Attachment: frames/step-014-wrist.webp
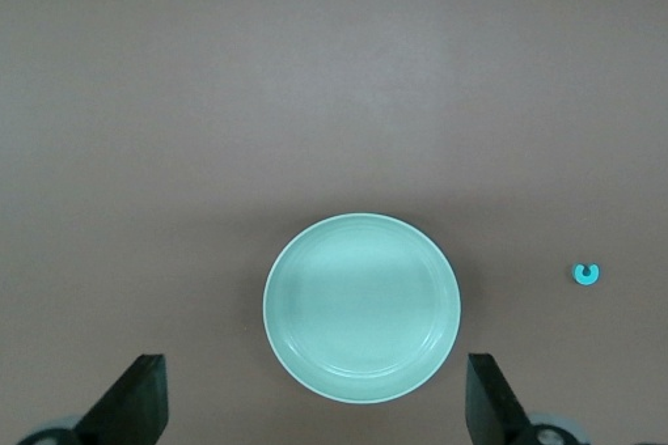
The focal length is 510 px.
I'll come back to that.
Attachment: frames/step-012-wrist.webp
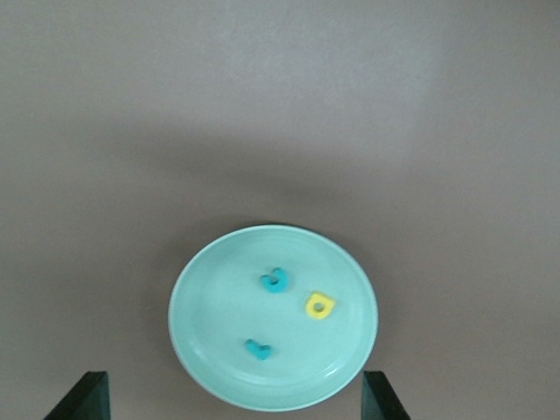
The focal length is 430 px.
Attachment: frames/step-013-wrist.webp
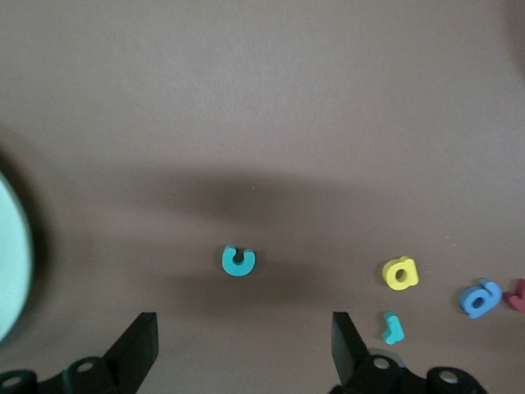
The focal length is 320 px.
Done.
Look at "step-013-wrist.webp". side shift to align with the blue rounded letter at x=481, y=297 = right 193mm
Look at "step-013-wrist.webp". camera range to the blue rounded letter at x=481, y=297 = 267mm
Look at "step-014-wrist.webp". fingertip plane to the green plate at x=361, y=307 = 354mm
